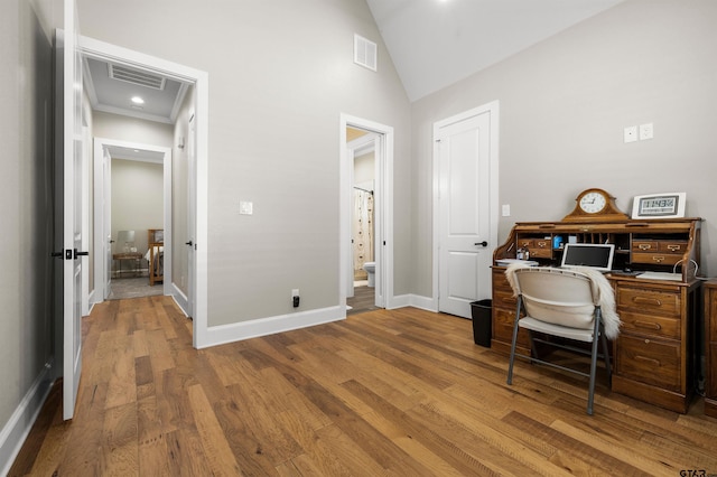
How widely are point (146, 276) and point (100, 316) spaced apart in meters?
3.81

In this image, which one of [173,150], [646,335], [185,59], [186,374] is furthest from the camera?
[173,150]

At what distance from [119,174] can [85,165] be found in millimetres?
3819

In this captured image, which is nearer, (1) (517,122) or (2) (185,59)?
(2) (185,59)

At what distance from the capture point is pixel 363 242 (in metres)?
6.93

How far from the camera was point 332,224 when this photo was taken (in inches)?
143

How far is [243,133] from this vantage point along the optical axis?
304 centimetres

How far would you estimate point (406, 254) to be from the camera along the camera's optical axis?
440 cm

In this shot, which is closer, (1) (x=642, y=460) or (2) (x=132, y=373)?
(1) (x=642, y=460)

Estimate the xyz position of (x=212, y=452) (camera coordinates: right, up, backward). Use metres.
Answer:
(-0.66, -0.97, -1.48)

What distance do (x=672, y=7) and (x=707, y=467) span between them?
2.94 m

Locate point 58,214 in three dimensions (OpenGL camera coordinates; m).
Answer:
(-1.95, 0.16, -2.12)

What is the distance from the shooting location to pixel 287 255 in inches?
131

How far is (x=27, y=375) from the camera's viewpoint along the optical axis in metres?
1.69

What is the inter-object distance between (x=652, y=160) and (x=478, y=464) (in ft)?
8.30

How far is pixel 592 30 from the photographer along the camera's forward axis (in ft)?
9.12

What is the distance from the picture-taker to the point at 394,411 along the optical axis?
71.5 inches

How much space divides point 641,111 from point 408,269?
2.80m

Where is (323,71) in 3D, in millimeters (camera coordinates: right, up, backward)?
(-386, 1834, -3572)

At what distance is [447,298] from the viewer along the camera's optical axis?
3.97 m

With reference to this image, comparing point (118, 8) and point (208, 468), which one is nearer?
point (208, 468)

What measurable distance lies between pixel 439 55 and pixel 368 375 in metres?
3.56

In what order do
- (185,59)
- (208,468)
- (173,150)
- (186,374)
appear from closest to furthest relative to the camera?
(208,468)
(186,374)
(185,59)
(173,150)
